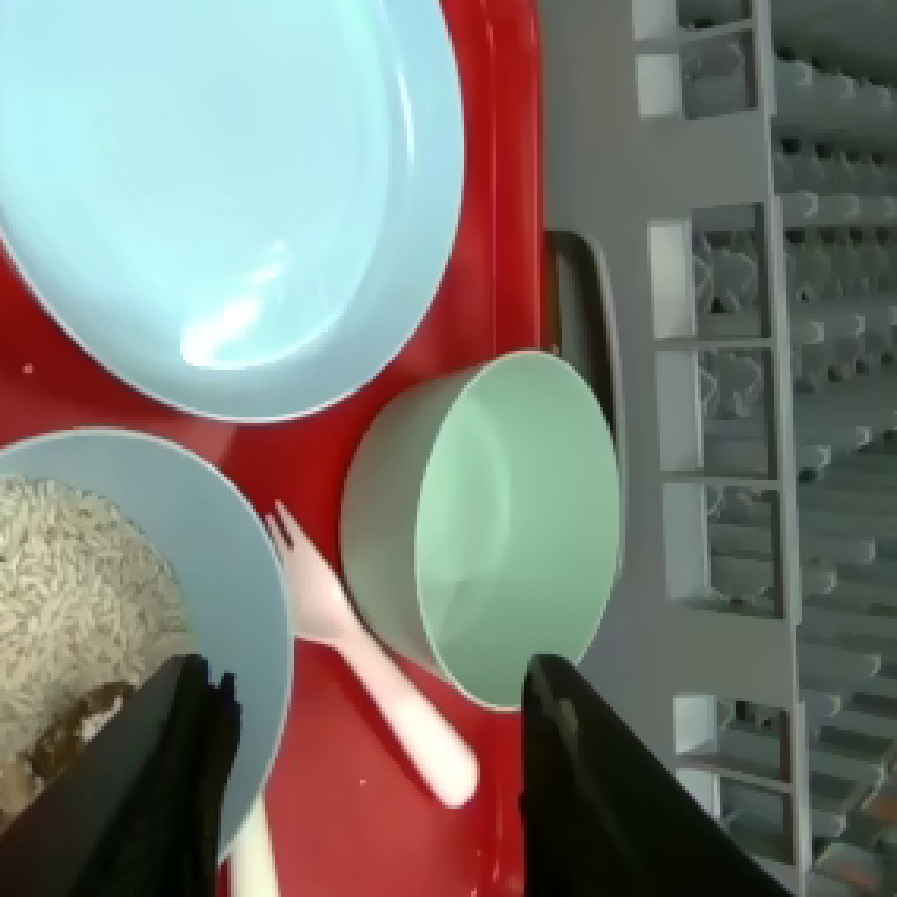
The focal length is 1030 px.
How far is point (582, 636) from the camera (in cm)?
36.7
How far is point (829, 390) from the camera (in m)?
0.634
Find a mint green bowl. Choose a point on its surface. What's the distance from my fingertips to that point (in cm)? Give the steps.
Where the fingertips would meet: at (367, 707), depth ≈ 9.5 cm
Mint green bowl: at (484, 478), depth ≈ 39.6 cm
Forward = object depth - fingertip depth = 39.6 - 9.5 = 30.1 cm
Right of the fingertips ≈ 4.2 cm
Down from the fingertips ≈ 1.8 cm
Distance = sqrt(forward^2 + right^2 + down^2) = sqrt(30.1^2 + 4.2^2 + 1.8^2) = 30.4 cm
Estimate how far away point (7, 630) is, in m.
0.241
